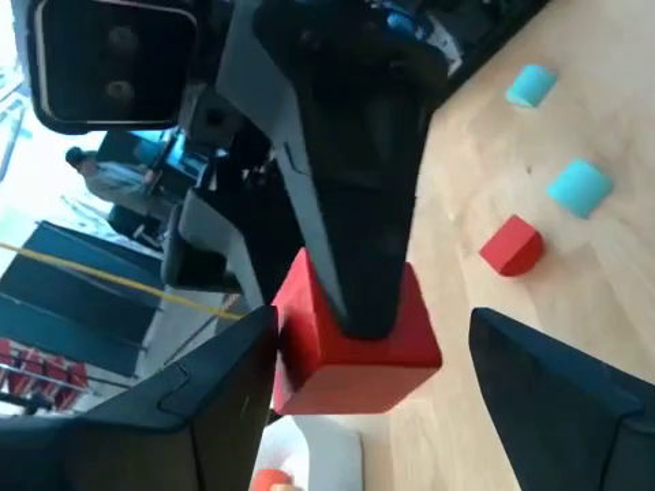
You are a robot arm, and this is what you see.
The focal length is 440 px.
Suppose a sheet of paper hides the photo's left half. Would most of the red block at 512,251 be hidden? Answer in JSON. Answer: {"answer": "no"}
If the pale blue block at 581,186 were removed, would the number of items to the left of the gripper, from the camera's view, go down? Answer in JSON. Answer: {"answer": "no"}
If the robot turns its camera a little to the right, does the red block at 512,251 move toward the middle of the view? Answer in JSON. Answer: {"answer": "yes"}
